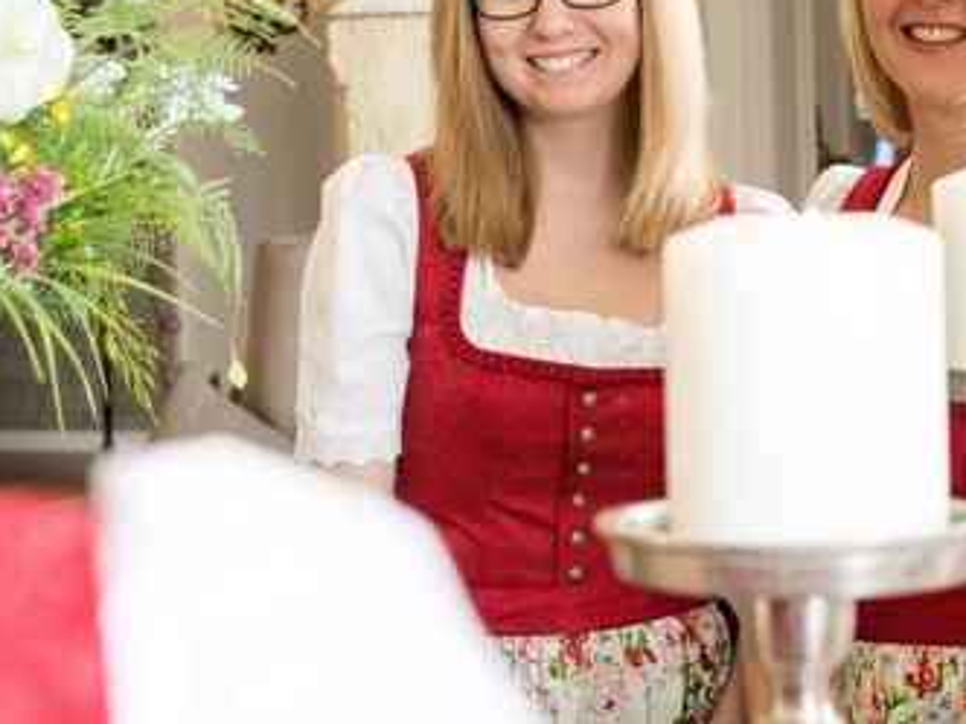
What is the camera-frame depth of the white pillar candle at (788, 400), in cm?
109.4
